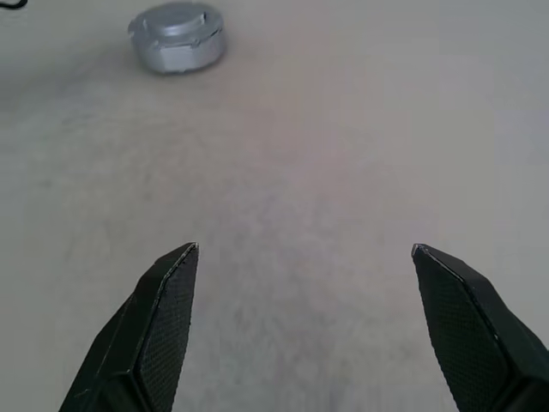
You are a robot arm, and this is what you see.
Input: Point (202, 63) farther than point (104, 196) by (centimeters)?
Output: 8.0
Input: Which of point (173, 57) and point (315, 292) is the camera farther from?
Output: point (173, 57)
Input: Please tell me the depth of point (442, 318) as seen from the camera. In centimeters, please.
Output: 8.4
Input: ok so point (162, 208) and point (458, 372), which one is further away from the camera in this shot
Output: point (162, 208)
